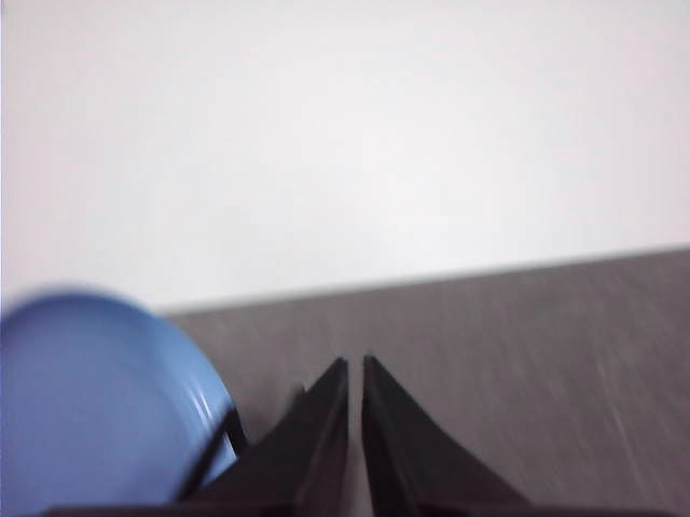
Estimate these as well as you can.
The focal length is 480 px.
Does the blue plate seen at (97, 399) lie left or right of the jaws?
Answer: left
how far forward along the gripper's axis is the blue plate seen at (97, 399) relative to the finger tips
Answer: 17.2 cm
